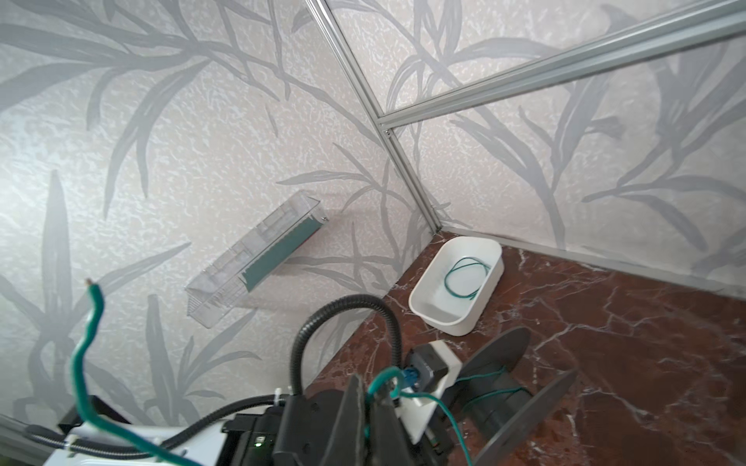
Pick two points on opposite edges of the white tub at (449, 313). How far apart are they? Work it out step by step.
Real size ≈ 17.2 cm
Edge pixels: (429, 265), (489, 297)
Apparent size = sqrt((489 - 429)^2 + (297 - 265)^2) = 68 px
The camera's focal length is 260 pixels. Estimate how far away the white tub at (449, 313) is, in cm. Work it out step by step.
Distance from the camera = focal length * real size / apparent size = 260 * 17.2 / 68 = 65.8 cm
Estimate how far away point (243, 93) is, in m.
0.61
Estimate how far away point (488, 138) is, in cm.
57.0
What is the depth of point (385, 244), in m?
0.88
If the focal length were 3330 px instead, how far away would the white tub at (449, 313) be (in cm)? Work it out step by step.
Distance from the camera = focal length * real size / apparent size = 3330 * 17.2 / 68 = 842.3 cm
